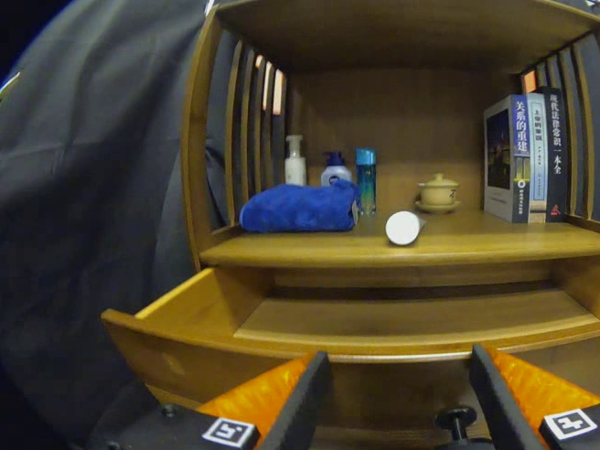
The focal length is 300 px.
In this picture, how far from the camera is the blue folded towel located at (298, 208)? 44.6 cm
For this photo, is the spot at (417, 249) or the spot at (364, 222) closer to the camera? the spot at (417, 249)
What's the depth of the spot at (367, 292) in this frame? 47.1 cm
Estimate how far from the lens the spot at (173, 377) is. 19.2 cm
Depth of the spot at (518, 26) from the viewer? 28.5 cm
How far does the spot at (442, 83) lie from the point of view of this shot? 56.6 cm
